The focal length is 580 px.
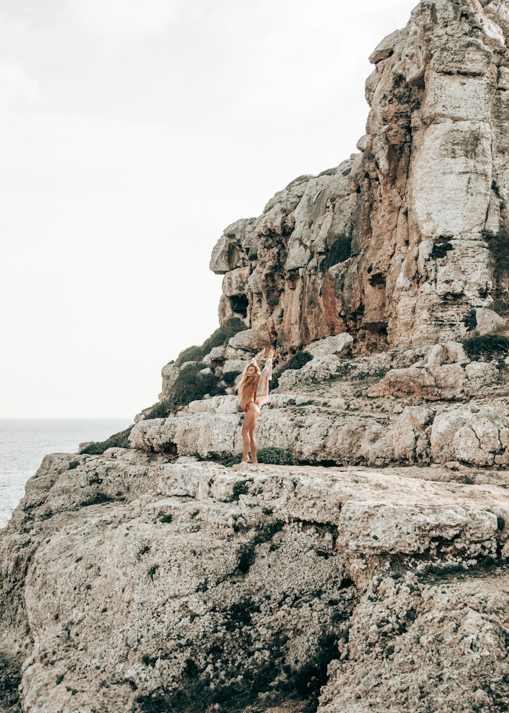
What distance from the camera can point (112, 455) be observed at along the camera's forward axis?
74.8 feet

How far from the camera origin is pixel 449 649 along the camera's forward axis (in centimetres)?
747

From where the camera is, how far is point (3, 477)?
6498 cm

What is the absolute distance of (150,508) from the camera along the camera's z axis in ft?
44.2

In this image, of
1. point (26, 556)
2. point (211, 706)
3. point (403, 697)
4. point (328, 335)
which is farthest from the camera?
point (328, 335)

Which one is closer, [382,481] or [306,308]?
[382,481]

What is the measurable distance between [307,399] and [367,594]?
11727 mm

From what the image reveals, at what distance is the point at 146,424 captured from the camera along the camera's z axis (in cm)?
2185

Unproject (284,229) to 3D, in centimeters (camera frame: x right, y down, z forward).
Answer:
(200, -840, 3885)

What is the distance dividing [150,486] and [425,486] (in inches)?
292

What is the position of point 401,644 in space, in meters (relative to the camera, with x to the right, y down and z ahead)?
(2.02, 3.95, 7.90)

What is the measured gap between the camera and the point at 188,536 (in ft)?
37.9

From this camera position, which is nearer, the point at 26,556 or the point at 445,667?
the point at 445,667

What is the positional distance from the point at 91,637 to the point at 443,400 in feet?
41.0

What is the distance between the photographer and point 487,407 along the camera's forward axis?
1534cm

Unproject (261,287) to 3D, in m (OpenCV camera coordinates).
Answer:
(0.46, -4.82, 41.09)

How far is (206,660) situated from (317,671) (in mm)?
1780

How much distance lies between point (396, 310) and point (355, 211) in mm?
8545

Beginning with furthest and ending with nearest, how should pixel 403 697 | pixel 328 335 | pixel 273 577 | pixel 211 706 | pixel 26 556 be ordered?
pixel 328 335 → pixel 26 556 → pixel 273 577 → pixel 211 706 → pixel 403 697

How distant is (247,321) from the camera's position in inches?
1790

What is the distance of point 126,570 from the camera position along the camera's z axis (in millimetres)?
11683

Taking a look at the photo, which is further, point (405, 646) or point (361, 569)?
point (361, 569)

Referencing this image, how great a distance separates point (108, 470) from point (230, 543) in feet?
33.8
